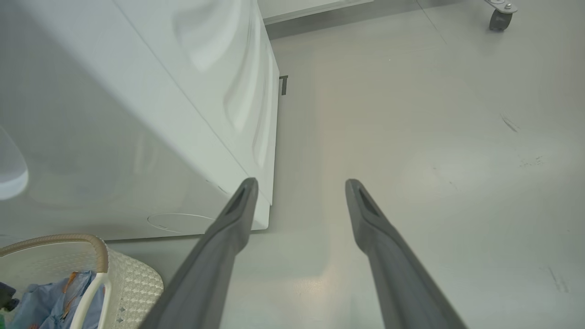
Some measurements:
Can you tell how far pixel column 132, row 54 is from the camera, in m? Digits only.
0.143

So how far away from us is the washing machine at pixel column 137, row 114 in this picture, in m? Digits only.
0.146

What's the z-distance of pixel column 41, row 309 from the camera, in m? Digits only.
0.350

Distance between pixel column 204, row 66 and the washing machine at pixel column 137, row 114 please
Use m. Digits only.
0.103

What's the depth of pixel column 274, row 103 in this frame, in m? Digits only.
0.500

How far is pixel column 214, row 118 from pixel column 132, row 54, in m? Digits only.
0.097

